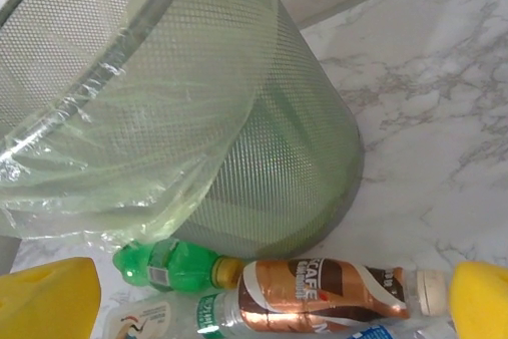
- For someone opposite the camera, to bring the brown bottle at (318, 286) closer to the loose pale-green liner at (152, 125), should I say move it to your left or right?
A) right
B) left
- A
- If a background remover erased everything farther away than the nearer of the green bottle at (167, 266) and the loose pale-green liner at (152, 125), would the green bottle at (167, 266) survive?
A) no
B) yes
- A
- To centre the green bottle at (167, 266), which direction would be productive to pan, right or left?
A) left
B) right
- A
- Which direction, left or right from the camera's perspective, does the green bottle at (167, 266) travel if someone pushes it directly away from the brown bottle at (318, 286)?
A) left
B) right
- A
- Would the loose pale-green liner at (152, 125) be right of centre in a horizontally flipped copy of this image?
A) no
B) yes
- B
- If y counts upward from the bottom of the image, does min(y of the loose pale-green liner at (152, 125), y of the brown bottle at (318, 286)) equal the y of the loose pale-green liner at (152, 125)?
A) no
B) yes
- A
